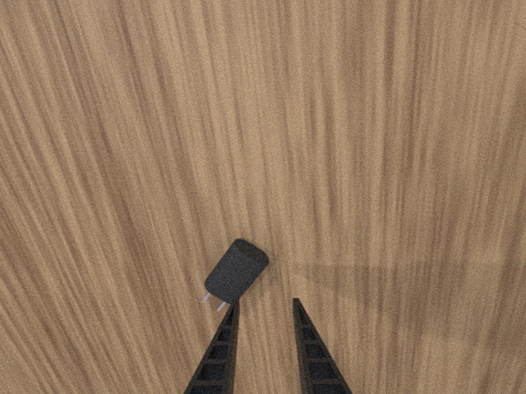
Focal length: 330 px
My hand camera: how far up or down to the surface at (515,73) from my aim, in mm? Count up as positive.
+117
Which is closer to the end-of-arm tool, the plug or the surface at (525,74)?
plug
What two moves in the plane perpendicular to the gripper's axis would put the TCP in line with the surface at (126,210), in mm? Count right and up as positive.
-93, +31
